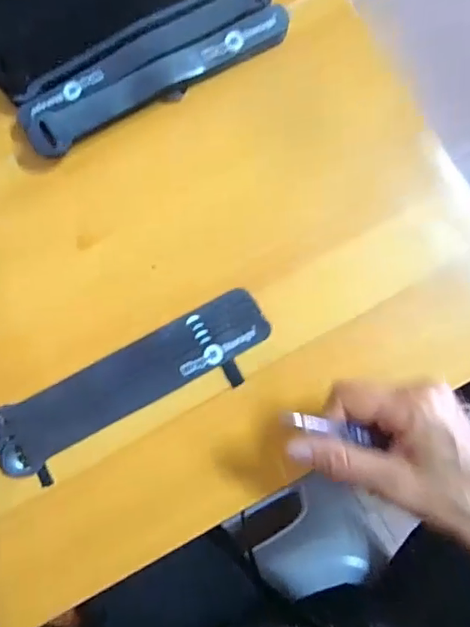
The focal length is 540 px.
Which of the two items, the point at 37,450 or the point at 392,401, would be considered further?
the point at 37,450

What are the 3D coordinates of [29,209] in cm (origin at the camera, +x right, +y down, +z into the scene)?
(-14.8, -7.5, 37.5)

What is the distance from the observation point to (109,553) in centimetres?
37.1

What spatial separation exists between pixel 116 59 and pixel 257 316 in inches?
8.21

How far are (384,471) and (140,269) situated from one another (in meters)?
0.211

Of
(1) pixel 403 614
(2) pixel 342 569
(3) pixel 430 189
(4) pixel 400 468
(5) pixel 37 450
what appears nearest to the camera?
(4) pixel 400 468

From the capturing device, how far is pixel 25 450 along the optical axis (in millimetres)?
359

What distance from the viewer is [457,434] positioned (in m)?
0.287

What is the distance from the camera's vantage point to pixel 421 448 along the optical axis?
28.6 centimetres

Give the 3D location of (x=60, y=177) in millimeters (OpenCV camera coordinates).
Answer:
(-127, -98, 378)

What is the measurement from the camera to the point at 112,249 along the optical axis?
38.3 centimetres

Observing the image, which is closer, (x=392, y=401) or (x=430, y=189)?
(x=392, y=401)

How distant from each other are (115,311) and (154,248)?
54 mm

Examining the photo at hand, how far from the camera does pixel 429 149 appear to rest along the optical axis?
1.339ft

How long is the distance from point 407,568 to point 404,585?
0.70 inches

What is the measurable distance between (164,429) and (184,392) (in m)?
0.030

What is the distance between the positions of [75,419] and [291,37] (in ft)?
1.025

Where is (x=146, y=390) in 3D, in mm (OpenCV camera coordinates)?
(-63, 54, 374)

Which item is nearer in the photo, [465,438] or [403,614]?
[465,438]

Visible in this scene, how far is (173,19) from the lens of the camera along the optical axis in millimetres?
377

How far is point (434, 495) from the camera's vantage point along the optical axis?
28.2 cm

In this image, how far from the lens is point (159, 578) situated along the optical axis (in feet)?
1.458

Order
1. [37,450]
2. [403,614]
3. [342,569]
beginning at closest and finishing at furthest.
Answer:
[37,450] → [403,614] → [342,569]
